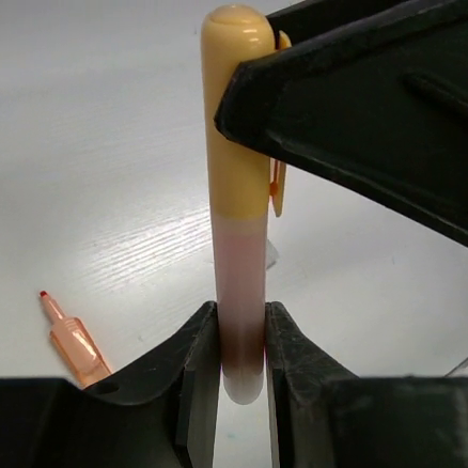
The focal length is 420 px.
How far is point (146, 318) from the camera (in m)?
0.382
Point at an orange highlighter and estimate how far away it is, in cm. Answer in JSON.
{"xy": [77, 347], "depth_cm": 34.4}
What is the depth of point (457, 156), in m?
0.087
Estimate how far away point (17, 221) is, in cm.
37.0
